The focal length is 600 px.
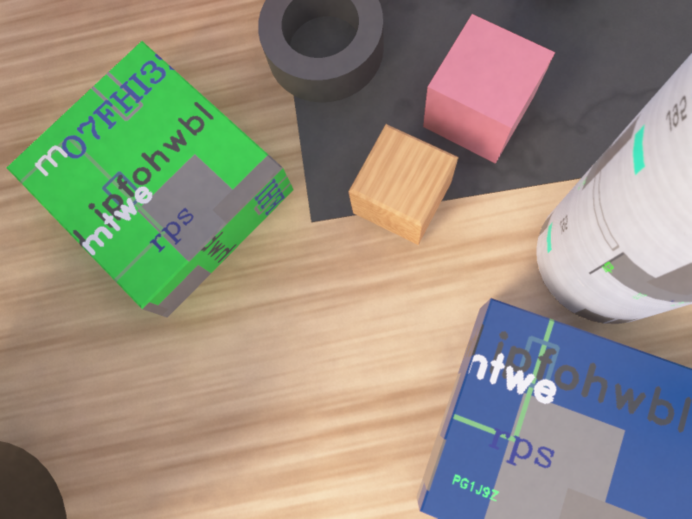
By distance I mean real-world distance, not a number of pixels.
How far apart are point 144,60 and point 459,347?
16.9cm

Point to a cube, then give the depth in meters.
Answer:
(402, 183), 0.216 meters

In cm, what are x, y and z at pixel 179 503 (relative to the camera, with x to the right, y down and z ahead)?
(-6.3, 9.3, 22.8)

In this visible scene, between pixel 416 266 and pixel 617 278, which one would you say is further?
pixel 416 266

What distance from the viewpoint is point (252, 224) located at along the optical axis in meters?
0.24

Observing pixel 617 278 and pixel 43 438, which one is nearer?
pixel 617 278

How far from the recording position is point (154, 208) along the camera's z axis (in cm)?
22.5

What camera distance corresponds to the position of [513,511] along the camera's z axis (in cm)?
19.2

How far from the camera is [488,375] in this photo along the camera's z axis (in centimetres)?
20.1

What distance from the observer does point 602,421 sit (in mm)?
195

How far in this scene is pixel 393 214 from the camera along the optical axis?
0.710 feet

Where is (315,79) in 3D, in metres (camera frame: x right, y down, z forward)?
(-0.012, -0.072, 0.239)

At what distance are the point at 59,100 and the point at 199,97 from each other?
8.0 cm

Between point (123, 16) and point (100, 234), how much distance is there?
0.12 m

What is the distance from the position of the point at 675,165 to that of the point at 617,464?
0.11m

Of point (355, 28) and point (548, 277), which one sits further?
point (355, 28)

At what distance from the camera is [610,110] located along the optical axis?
24.7 cm

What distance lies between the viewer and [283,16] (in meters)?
0.25
